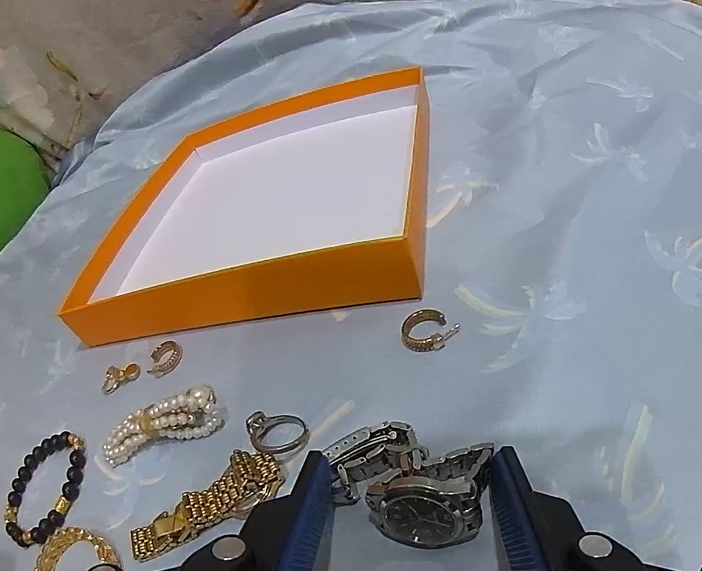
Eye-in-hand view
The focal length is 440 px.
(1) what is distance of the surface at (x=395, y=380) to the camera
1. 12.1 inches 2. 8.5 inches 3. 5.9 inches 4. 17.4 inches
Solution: 3.
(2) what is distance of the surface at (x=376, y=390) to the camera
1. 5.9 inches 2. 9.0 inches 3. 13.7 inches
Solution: 1.
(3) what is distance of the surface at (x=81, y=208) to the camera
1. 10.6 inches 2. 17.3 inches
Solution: 2.
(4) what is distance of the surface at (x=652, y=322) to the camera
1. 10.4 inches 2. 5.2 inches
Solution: 2.
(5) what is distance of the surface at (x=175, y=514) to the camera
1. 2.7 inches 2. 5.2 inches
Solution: 2.
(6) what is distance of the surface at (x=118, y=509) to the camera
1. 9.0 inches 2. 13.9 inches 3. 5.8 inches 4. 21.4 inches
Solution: 3.
